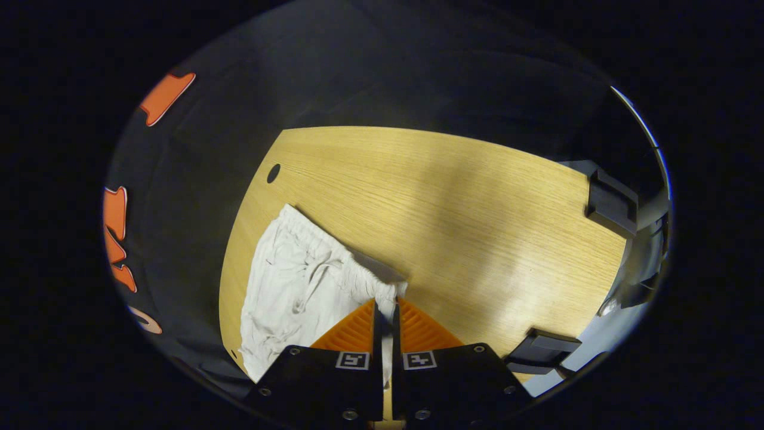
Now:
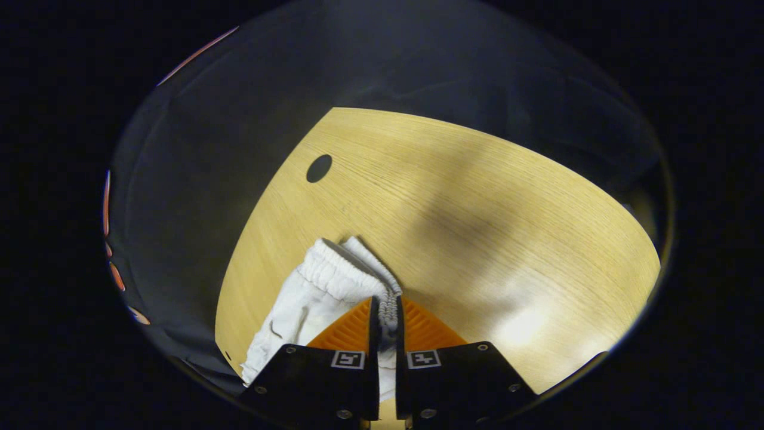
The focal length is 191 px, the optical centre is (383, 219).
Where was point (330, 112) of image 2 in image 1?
[281, 134]
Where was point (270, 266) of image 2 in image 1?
[251, 240]
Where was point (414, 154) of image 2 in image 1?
[319, 152]
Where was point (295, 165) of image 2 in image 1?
[262, 174]
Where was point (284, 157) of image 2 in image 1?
[254, 170]
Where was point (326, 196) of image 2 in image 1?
[278, 188]
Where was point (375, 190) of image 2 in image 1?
[299, 177]
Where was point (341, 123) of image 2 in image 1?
[286, 141]
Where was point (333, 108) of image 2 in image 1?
[282, 131]
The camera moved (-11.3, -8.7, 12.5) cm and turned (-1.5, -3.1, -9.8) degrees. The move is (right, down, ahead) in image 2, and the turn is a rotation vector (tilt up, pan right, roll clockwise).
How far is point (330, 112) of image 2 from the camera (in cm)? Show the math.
Same point in image 1: (281, 134)
Lens distortion: too large to triangulate
Estimated depth ~ 34.6 cm
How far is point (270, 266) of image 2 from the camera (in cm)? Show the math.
Same point in image 1: (251, 240)
Lens distortion: too large to triangulate
Estimated depth ~ 24.8 cm
